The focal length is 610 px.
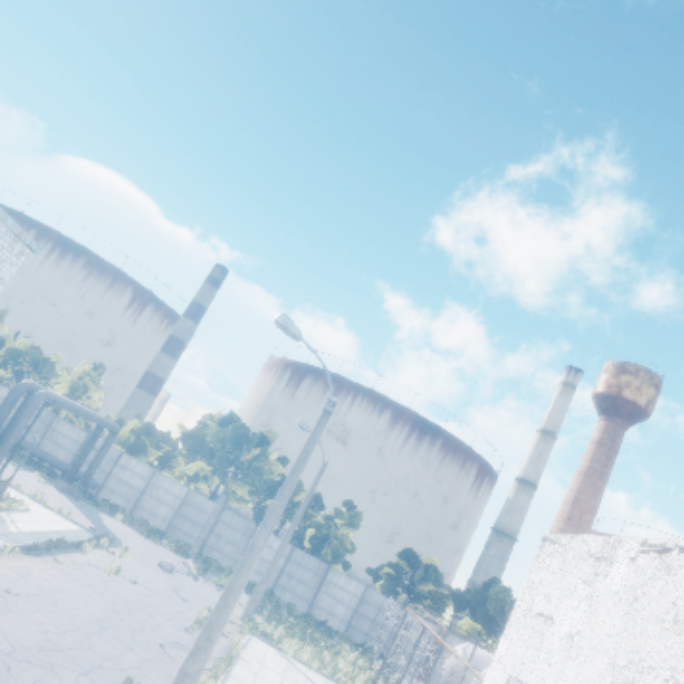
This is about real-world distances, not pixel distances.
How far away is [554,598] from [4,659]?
12.0 metres

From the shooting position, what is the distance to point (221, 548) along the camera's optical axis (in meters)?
43.3

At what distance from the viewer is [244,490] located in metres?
45.8

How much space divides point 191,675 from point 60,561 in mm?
11845

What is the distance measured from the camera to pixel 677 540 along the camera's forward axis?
327 inches

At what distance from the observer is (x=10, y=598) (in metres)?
17.1

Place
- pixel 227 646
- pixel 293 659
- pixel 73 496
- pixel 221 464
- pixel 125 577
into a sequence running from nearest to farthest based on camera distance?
pixel 227 646, pixel 125 577, pixel 293 659, pixel 73 496, pixel 221 464

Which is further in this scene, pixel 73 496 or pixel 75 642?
pixel 73 496

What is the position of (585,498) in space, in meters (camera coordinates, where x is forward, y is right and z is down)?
(77.25, 30.10, 19.77)

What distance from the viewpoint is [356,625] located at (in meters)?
42.3

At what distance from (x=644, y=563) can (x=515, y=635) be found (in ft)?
13.4

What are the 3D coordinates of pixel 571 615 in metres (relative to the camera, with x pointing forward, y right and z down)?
(10.08, 3.73, 4.51)

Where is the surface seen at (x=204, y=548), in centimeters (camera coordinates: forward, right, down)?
(4326, -992, 1491)

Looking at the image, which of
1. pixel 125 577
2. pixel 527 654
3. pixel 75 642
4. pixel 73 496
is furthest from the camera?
pixel 73 496

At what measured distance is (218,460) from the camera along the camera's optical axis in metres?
45.1

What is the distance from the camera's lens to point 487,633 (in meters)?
45.9

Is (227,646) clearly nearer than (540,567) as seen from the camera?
No

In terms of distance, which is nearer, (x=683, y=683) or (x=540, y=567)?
(x=683, y=683)

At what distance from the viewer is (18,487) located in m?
32.2

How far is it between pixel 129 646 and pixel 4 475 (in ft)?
65.9

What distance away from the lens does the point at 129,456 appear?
44.9 metres

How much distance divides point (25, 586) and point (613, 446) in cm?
7560

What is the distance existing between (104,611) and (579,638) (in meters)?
16.7
